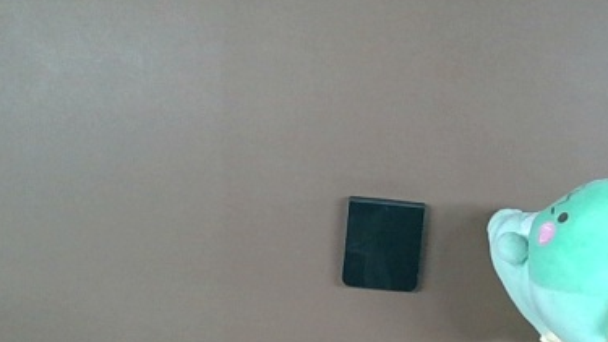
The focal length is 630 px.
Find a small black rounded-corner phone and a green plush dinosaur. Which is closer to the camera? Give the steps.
Small black rounded-corner phone: pixel (383, 242), depth ≈ 59.7 cm
Green plush dinosaur: pixel (589, 263), depth ≈ 42.1 cm
Depths: 42.1 < 59.7
Closer to the camera: green plush dinosaur
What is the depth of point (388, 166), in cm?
59.2
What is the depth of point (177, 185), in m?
0.599
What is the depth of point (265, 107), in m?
0.589
